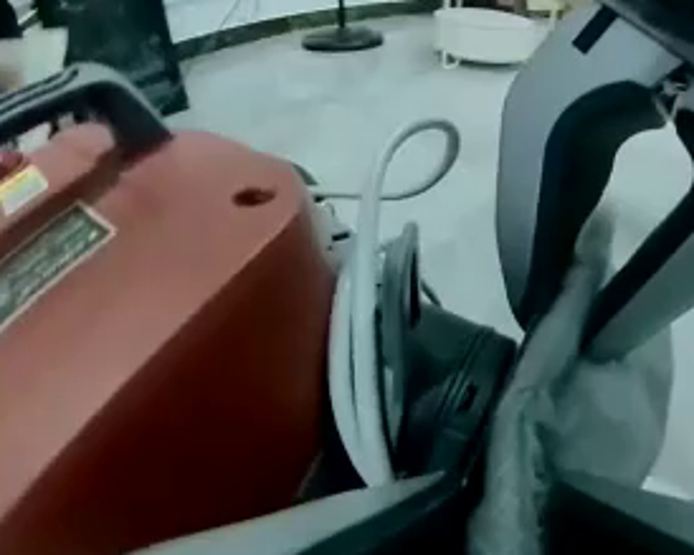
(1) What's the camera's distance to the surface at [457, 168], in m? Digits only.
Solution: 0.936
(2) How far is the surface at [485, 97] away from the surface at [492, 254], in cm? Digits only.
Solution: 85.0
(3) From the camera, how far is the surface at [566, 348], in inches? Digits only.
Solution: 4.1
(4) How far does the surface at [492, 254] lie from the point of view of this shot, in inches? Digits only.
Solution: 28.0
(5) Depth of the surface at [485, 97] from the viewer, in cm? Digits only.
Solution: 125.7
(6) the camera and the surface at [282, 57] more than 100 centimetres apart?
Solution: Yes.
